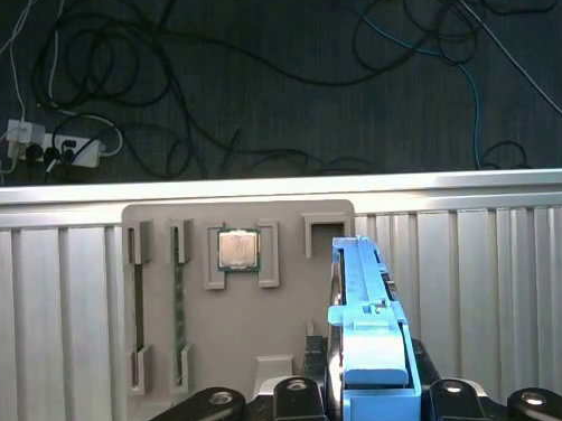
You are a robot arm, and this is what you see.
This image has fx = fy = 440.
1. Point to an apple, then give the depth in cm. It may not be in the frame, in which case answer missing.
missing
2. Find a small square processor chip. Give the pixel, then the depth in cm. It may not be in the frame, in which case answer missing.
[239, 249], 38.9 centimeters
3. Locate a grey tray and estimate the distance from the camera (cm). It may not be in the frame, in which case answer missing.
[241, 351], 39.7 centimeters
4. Estimate the camera's range to the white power strip. It may not be in the frame, in which case answer missing.
116.2 centimeters from the camera.
